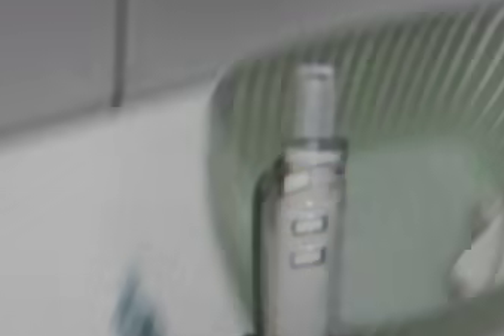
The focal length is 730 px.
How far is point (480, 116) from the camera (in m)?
0.471
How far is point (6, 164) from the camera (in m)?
0.419
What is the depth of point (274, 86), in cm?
40.4
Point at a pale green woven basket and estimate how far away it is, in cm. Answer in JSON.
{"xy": [451, 100], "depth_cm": 47.3}
